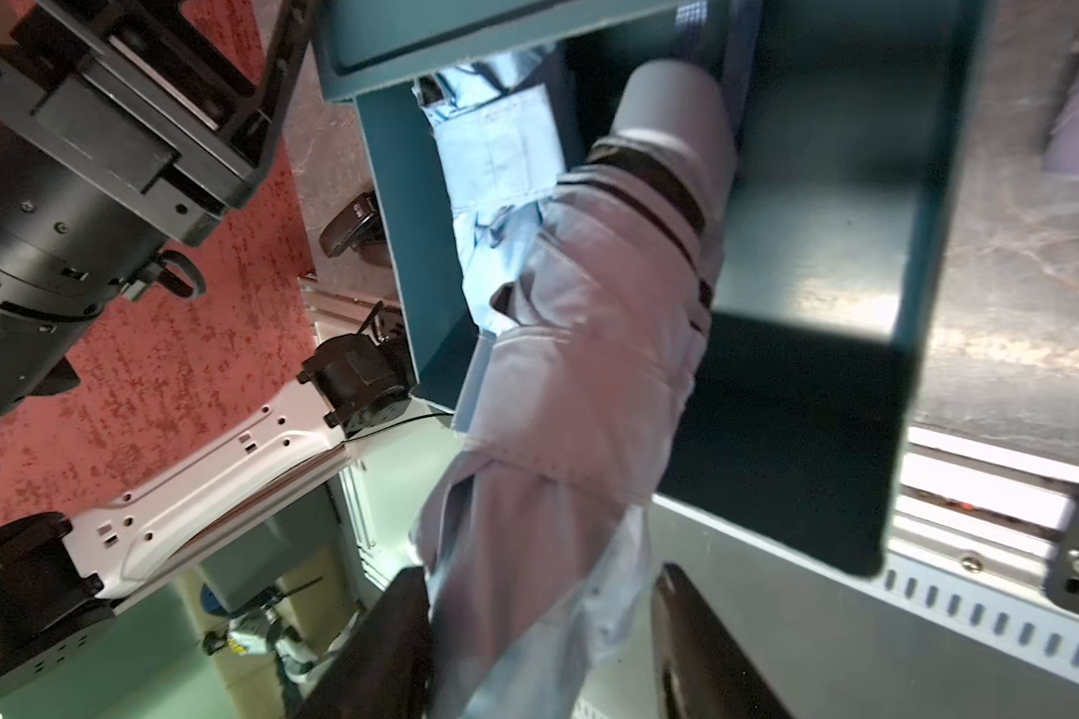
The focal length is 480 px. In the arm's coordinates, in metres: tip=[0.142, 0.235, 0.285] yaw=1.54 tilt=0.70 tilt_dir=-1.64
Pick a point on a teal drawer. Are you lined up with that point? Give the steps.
Teal drawer: pixel (789, 441)
Going straight down, the gripper lands at: (536, 596)
Offset right in the picture ≈ 0.024 m
Offset up in the picture ≈ -0.017 m, after correcting for the viewing angle (in raw pixels, the point is above the landing spot)
Picture right, in the arm's axes = (cos(yaw), sin(yaw)) = (cos(1.54), sin(1.54)) = (0.031, 1.000)
Picture up, in the arm's axes = (-sin(yaw), cos(yaw)) = (-1.000, 0.031)
Move = offset right × picture right + offset up × picture up = 0.024 × (0.031, 1.000) + (-0.017) × (-1.000, 0.031) = (0.018, 0.023) m
Goal = tip + move = (0.142, 0.235) + (0.018, 0.023) = (0.160, 0.258) m
Distance to move = √(0.018² + 0.023²) = 0.029 m
Lined up (within 0.02 m)? 0.029 ≥ 0.02, so no
